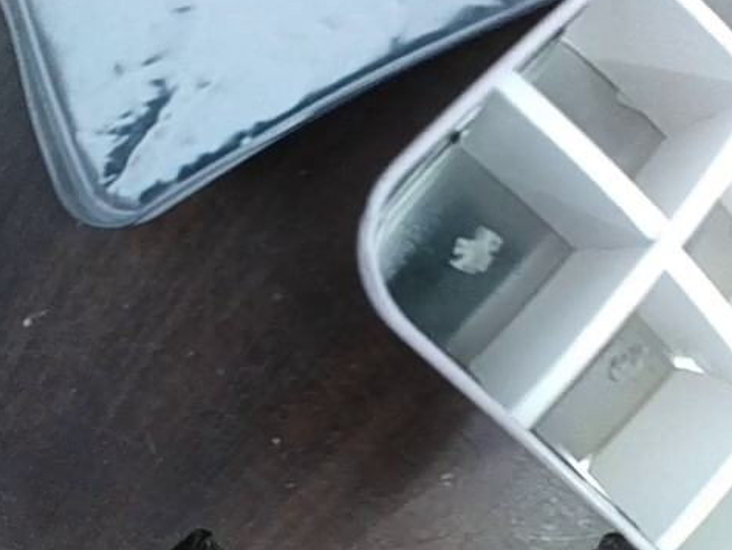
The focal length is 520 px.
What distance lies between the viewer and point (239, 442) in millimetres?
141

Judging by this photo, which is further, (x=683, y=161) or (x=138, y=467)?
(x=138, y=467)

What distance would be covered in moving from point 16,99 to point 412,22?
0.433 ft

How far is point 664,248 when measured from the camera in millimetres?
84

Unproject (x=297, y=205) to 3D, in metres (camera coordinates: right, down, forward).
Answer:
(-0.019, -0.019, 0.140)

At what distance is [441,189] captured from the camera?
136mm

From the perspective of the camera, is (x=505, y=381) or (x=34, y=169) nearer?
(x=505, y=381)

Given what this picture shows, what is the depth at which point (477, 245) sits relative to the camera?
13.6 centimetres

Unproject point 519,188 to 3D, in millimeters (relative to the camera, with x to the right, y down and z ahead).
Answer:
(38, -22, 125)

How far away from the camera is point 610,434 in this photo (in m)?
0.133

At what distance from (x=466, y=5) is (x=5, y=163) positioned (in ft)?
0.507

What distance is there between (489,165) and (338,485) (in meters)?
0.097

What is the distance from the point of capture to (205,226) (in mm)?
141

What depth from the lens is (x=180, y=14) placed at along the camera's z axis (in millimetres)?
139

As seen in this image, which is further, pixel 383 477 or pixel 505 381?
pixel 383 477

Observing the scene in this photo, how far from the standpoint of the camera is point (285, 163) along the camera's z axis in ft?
0.460

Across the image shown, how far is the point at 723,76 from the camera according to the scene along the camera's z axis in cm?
9.2

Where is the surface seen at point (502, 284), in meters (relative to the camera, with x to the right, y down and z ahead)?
(0.036, 0.002, 0.136)

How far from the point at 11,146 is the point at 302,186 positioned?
4.07 inches

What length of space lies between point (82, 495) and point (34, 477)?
2.1cm

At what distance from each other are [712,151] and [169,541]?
0.182 meters
